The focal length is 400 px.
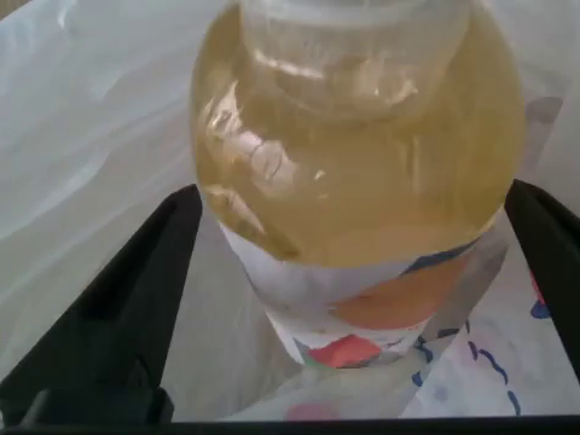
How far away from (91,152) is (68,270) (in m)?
0.060

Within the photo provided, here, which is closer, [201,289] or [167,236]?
[167,236]

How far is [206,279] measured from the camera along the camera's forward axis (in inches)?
7.85

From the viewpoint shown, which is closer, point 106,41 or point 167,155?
point 106,41

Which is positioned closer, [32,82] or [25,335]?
[32,82]

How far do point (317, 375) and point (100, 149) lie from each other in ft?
0.420

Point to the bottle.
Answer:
[352, 157]

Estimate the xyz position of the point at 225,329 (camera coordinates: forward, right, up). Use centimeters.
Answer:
(18.6, -2.9, -5.2)

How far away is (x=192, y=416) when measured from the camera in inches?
6.78

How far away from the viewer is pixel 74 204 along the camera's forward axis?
171mm

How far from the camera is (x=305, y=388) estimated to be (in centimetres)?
16.8

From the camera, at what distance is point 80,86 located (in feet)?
0.469

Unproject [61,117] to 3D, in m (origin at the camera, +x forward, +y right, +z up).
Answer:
(0.145, -0.080, 0.035)

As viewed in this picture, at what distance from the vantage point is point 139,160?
6.93 inches

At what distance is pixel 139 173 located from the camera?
0.181 metres

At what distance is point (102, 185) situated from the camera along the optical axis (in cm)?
17.3

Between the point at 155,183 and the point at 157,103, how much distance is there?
4.2 cm

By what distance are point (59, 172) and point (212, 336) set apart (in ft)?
0.306
